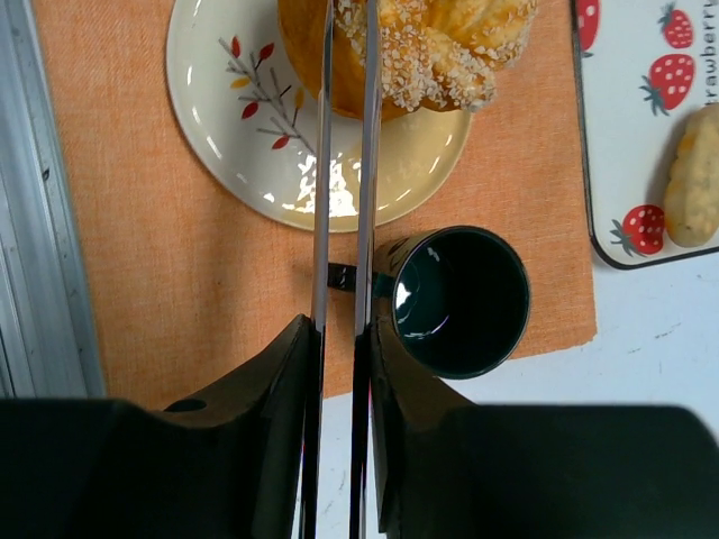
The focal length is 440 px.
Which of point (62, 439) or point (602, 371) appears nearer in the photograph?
point (62, 439)

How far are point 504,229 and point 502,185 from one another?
0.111 feet

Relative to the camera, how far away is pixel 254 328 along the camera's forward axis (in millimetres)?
300

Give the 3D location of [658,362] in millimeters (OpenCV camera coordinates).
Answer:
(288, 83, 419)

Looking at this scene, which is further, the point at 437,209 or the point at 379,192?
the point at 437,209

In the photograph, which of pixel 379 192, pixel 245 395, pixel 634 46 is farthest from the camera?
pixel 634 46

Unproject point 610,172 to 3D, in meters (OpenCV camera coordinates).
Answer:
(0.218, -0.090, 0.378)

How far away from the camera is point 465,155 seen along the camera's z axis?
33.1cm

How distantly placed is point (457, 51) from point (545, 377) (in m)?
0.29

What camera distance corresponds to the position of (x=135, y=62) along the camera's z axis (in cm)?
26.3

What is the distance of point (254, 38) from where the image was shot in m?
0.28

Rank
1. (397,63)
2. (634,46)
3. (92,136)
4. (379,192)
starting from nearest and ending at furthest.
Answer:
(397,63), (92,136), (379,192), (634,46)

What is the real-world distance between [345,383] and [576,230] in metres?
0.22

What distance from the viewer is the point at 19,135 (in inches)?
10.48

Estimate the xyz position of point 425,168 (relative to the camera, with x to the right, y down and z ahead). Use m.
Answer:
(0.047, -0.078, 0.319)

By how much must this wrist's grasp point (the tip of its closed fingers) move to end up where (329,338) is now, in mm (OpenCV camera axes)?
(-15, 28, 163)

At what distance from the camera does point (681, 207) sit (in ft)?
1.19

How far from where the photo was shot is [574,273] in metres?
0.35

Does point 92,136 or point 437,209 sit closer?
point 92,136

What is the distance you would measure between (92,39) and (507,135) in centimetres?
28.2

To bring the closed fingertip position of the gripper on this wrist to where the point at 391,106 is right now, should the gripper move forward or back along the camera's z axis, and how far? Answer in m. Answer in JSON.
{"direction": "forward", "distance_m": 0.060}

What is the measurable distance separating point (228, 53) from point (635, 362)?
0.43 meters

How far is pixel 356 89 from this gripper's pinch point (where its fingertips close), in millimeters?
128

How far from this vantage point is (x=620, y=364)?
0.41 m

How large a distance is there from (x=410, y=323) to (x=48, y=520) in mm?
302

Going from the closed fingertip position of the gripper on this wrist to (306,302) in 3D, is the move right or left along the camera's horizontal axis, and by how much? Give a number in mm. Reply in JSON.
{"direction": "left", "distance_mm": 31}

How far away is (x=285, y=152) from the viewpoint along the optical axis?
11.46 inches
